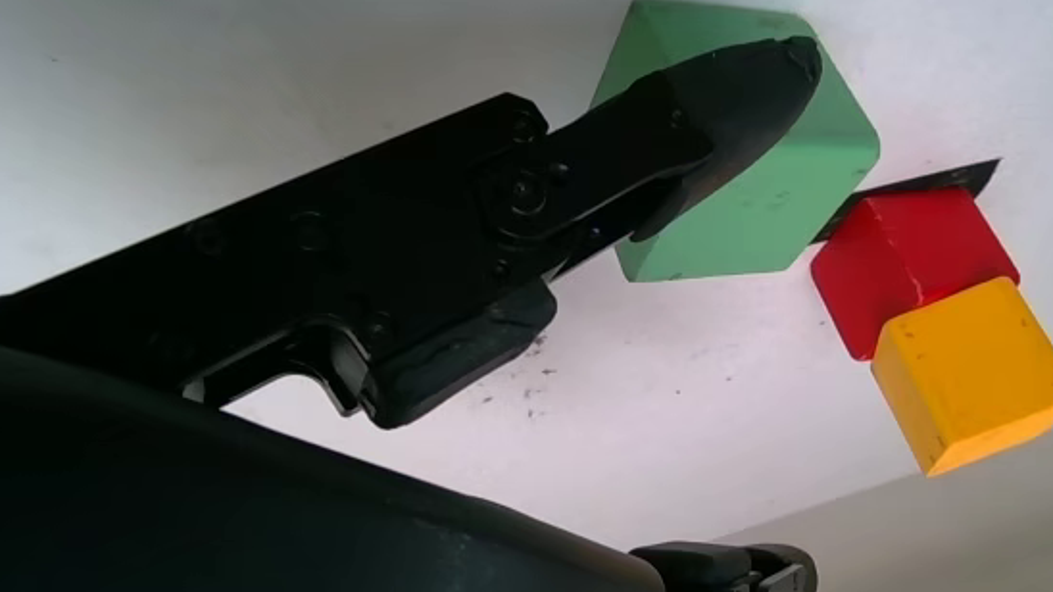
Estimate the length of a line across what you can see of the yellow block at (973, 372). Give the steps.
Actual size ≈ 5.3 cm
Edge pixels: (895, 412), (1046, 337)
Size in the image = sqrt((1046 - 895)^2 + (412 - 337)^2) = 169 px
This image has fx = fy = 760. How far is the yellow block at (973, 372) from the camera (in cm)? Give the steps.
Depth = focal length * actual size / size in the image = 760 * 5.3 / 169 = 23.8 cm
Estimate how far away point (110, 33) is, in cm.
14.0
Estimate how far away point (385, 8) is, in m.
0.151
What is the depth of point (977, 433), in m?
0.232
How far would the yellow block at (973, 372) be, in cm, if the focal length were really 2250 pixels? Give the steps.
Depth = focal length * actual size / size in the image = 2250 * 5.3 / 169 = 70.6 cm
